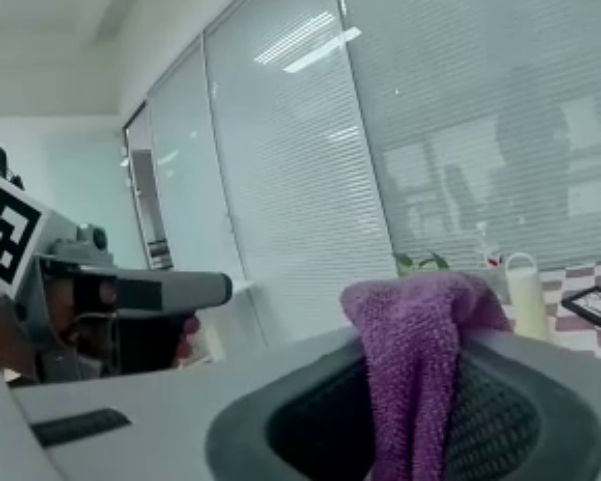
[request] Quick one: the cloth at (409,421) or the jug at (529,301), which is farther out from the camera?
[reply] jug
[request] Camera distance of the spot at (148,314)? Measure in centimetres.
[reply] 21.3
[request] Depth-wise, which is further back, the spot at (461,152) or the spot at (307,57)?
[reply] spot at (307,57)
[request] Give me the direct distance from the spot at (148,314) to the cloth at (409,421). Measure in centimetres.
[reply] 18.0
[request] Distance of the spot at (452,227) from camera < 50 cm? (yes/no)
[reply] no
